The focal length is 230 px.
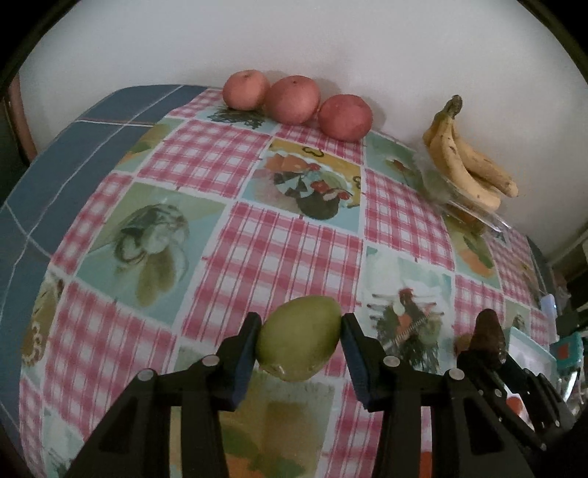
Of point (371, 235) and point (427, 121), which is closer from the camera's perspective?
point (371, 235)

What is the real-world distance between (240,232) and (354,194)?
13.0 cm

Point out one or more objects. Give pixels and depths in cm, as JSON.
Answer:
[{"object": "green mango", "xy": [298, 337], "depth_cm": 9.3}, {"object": "checked tablecloth", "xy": [279, 250], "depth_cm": 18.6}]

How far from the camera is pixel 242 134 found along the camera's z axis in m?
0.248

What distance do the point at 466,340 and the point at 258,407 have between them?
222 mm

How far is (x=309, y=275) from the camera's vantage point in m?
0.182

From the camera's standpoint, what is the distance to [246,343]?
86 millimetres

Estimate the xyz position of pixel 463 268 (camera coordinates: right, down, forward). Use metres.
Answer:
(0.205, 0.013, 0.226)

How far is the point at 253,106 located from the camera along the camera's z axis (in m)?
0.271

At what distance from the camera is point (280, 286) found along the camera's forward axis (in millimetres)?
173

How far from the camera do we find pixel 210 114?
26.1 centimetres

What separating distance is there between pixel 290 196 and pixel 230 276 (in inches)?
3.82

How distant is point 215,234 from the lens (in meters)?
0.179

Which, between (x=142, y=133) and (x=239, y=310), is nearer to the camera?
(x=239, y=310)

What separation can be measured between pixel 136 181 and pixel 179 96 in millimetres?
231

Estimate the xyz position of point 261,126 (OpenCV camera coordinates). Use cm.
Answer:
(-5.0, -18.0, 26.8)

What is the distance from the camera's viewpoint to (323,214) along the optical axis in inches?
8.32

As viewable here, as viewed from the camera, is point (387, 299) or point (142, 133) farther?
point (142, 133)
